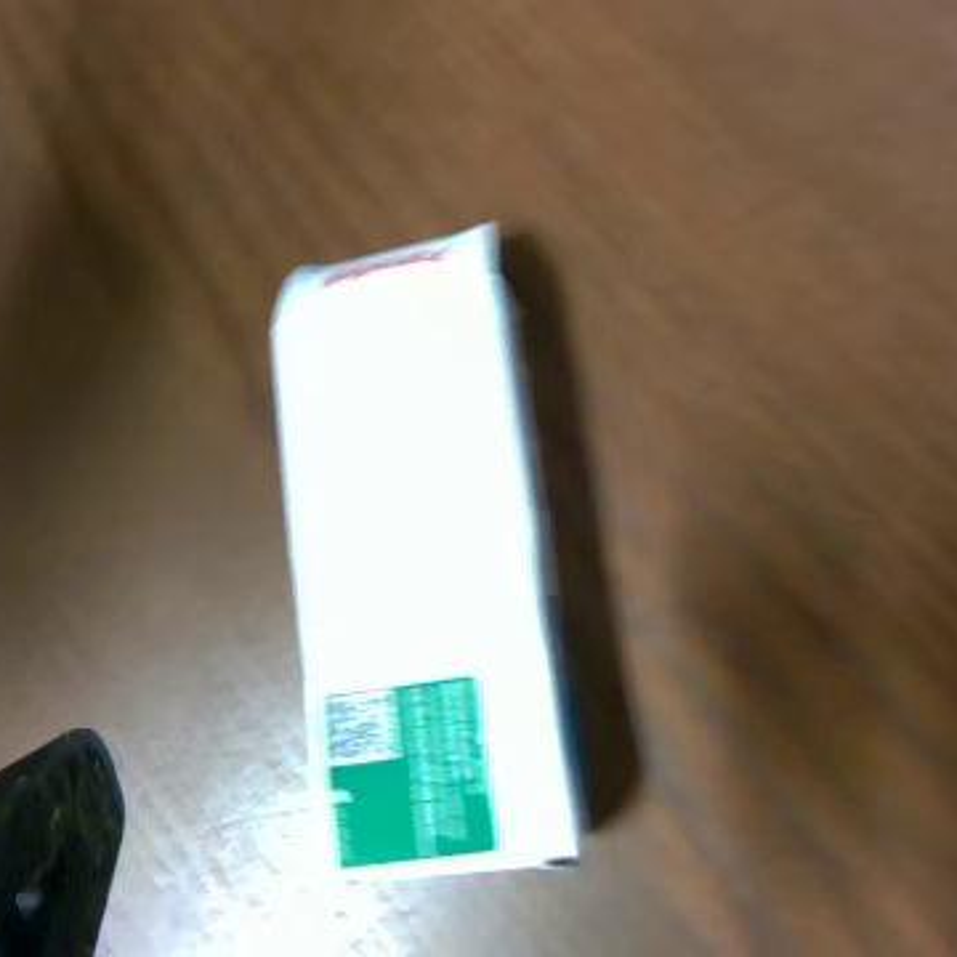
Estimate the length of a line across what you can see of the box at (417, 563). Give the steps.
True size ≈ 13.0 cm
Endpoints: (382, 257), (453, 869)
Apparent size = sqrt((453 - 382)^2 + (869 - 257)^2) = 616 px
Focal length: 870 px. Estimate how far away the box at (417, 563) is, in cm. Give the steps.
Depth = focal length * true size / apparent size = 870 * 13.0 / 616 = 18.4 cm
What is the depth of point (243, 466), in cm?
22.4
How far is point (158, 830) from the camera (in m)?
0.210
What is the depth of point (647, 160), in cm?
21.5
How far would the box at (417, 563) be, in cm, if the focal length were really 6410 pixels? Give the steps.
Depth = focal length * true size / apparent size = 6410 * 13.0 / 616 = 135.3 cm
